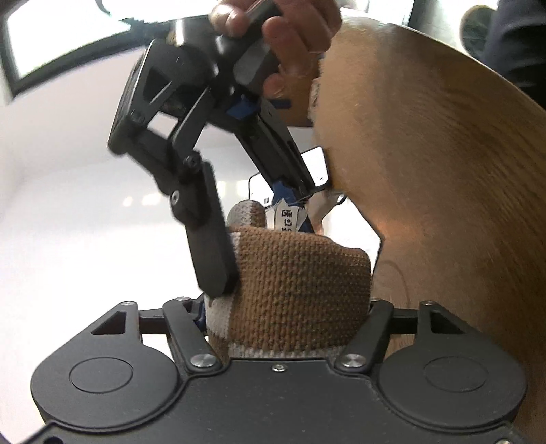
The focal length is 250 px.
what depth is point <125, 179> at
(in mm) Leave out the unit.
1119
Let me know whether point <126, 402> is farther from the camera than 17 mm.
Yes.
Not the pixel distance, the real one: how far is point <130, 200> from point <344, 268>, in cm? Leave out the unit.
120.2
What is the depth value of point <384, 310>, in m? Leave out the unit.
0.091
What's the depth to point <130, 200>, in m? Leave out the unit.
1.053
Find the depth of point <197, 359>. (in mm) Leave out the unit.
60
